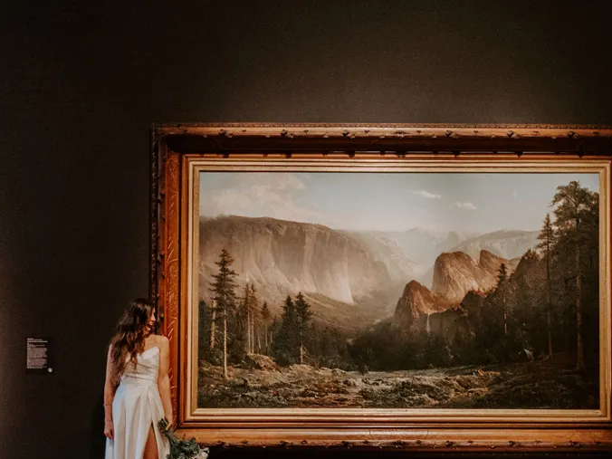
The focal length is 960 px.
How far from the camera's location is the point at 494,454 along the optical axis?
7654 millimetres

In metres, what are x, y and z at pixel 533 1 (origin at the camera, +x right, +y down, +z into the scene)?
(1.94, -1.94, 8.10)

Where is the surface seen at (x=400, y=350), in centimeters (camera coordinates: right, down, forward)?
(79, 100, 784)

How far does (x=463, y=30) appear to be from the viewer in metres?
8.11

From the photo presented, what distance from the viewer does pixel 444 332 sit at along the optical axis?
7.84m

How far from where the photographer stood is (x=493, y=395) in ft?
25.4

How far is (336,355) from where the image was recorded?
7.88 metres

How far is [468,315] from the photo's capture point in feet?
25.7

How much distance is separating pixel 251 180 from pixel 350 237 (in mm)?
958

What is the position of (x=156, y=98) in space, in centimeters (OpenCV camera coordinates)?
(-124, -109, 825)

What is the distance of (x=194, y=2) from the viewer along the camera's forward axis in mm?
8319

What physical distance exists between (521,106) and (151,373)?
3744 mm

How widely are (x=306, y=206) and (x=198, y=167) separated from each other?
950 mm

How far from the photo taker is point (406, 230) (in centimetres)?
795

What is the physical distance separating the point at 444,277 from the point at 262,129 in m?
1.94

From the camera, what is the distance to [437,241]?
7915 mm

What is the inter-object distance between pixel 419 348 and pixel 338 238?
113 cm

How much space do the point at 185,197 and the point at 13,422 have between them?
2.31 meters
